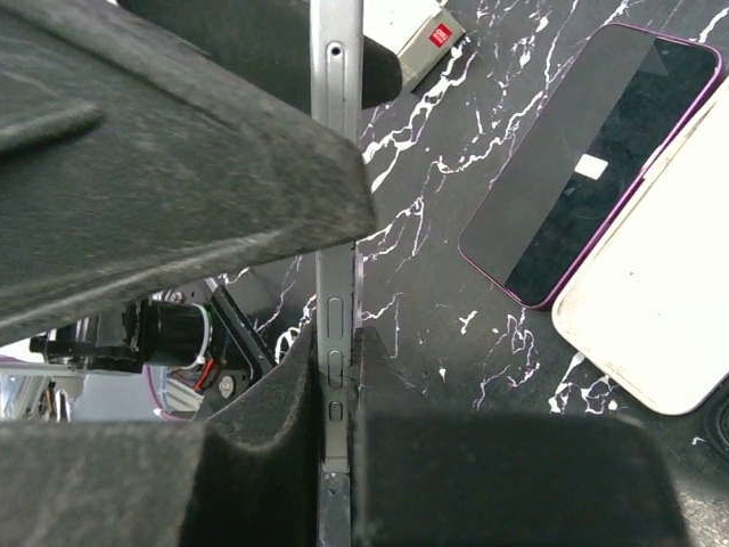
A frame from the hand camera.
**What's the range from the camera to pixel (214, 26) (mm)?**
143 mm.

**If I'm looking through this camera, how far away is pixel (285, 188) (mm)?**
61 mm.

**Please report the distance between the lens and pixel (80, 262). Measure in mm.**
67 mm.

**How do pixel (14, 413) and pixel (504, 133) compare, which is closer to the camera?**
Pixel (504, 133).

